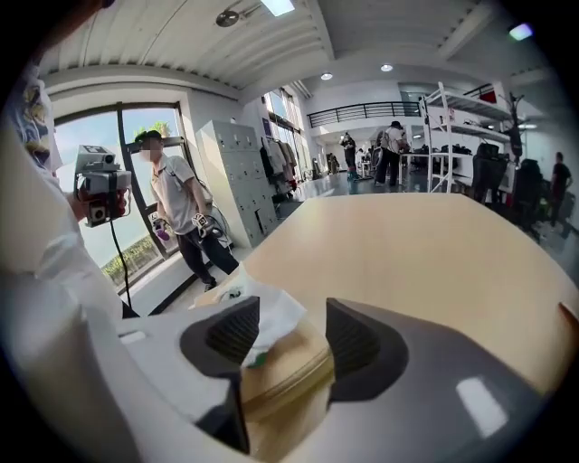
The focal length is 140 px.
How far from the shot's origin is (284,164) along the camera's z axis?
9.711ft

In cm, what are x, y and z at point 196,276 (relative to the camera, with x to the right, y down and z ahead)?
(-128.2, 62.9, 158.5)

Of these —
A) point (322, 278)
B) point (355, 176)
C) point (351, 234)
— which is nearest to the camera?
point (322, 278)

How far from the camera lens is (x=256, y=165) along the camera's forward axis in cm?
207.6

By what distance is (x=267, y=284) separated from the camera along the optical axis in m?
0.29

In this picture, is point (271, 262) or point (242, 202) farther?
point (242, 202)

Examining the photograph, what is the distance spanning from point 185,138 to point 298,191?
2.99 metres

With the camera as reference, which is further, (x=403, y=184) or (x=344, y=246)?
(x=403, y=184)

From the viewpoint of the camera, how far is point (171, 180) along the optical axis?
2.791ft

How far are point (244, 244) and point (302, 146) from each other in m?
4.97

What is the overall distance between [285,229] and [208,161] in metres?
1.78

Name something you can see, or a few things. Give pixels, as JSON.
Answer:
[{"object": "tissue", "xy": [269, 325]}, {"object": "box", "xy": [288, 373]}]

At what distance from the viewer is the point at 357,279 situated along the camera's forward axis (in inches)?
9.60

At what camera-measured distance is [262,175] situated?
2.23 metres

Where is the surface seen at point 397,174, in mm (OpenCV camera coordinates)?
(2569, -1332, 2662)

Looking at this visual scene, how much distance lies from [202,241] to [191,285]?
0.96 metres

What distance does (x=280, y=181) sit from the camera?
3.14 meters

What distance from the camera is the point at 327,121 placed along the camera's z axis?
4.79 m
